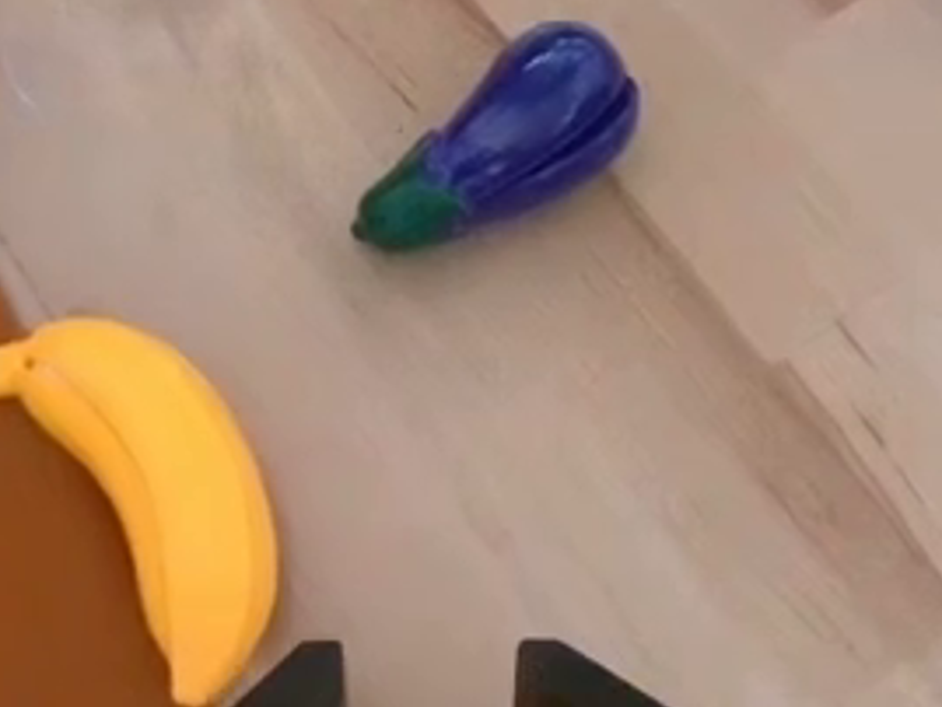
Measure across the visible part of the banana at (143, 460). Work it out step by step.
Real size ≈ 8.9 cm
Endpoints: (59, 322), (258, 648)
Size in the image = √((258 − 59)² + (648 − 322)²) = 382 px
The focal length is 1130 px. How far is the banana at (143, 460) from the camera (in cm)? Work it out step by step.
Distance = focal length × real size ÷ size in the image = 1130 × 8.9 ÷ 382 = 26.3 cm
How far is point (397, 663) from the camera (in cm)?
26.7
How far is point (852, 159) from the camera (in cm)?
28.5
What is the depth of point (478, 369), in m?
0.28
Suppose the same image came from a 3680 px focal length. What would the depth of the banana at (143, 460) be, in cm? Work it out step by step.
Distance = focal length × real size ÷ size in the image = 3680 × 8.9 ÷ 382 = 85.7 cm
